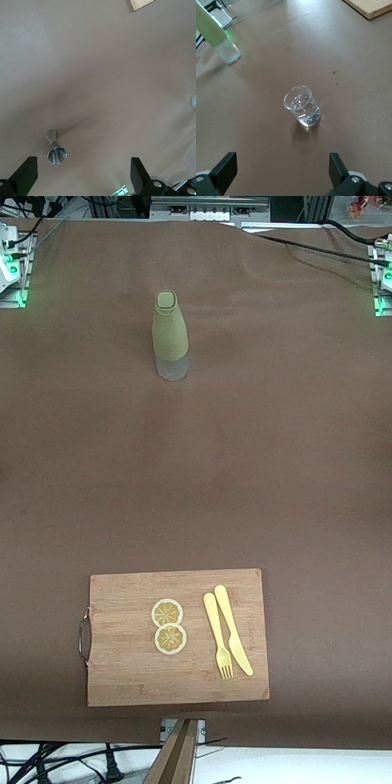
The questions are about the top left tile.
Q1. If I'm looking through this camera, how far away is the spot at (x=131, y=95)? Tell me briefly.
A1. 577 mm.

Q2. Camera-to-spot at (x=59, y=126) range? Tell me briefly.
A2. The camera is 494 mm from the spot at (x=59, y=126).

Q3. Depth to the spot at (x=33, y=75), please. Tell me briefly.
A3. The spot at (x=33, y=75) sits about 431 mm away.

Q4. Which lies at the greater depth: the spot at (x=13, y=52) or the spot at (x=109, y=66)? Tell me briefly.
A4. The spot at (x=109, y=66) is more distant.

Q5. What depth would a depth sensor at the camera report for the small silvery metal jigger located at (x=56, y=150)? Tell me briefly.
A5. 397 mm, roughly.

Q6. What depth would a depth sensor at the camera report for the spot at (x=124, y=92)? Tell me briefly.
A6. I'd say 562 mm.

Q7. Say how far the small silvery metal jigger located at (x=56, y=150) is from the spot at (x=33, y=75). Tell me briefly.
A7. 212 mm

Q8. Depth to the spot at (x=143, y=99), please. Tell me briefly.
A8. 601 mm.

